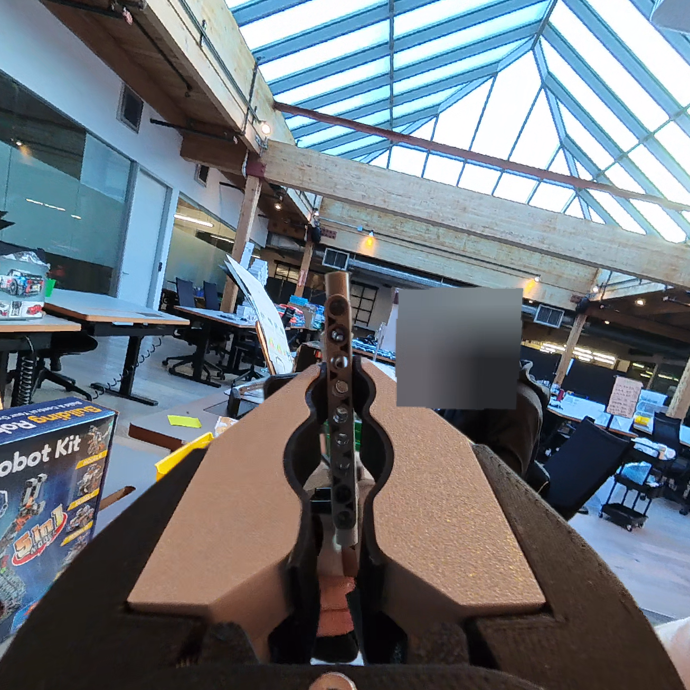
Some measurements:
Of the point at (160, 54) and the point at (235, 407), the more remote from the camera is the point at (160, 54).
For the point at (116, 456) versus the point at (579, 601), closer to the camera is the point at (579, 601).
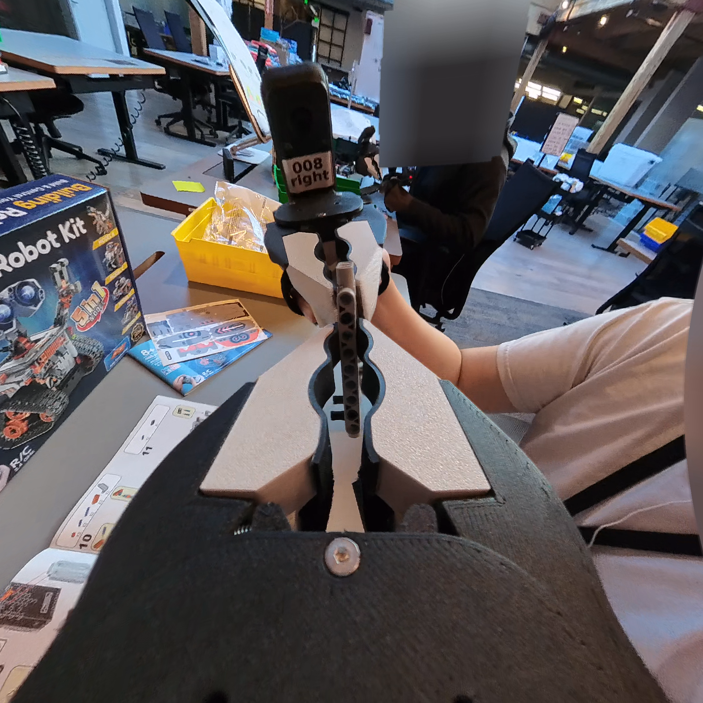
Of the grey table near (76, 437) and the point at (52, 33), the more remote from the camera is the point at (52, 33).
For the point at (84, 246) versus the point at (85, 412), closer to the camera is the point at (84, 246).
